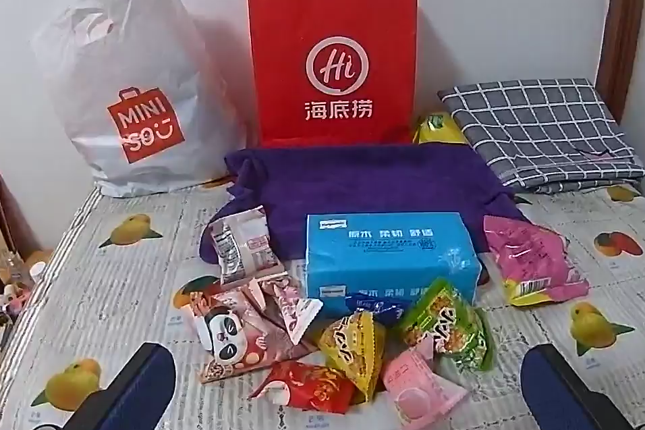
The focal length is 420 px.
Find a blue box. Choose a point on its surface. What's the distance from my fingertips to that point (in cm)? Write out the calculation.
Where the fingertips would meet: at (347, 337), depth ≈ 13.1 cm
Blue box: at (376, 254), depth ≈ 36.0 cm
Ahead = object depth - fingertip depth = 36.0 - 13.1 = 22.9 cm
Right of the fingertips ≈ 2.5 cm
Down from the fingertips ≈ -1.2 cm
Total distance = sqrt(ahead^2 + right^2 + down^2) = sqrt(22.9^2 + 2.5^2 + (-1.2)^2) = 23.1 cm
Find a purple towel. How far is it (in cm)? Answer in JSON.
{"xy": [294, 184], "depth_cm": 57.2}
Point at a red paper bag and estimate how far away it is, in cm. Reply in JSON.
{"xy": [331, 47], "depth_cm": 51.8}
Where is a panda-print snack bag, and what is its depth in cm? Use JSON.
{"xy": [241, 343], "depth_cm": 30.5}
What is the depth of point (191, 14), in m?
0.55
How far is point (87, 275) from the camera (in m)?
0.41
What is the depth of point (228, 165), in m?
0.57
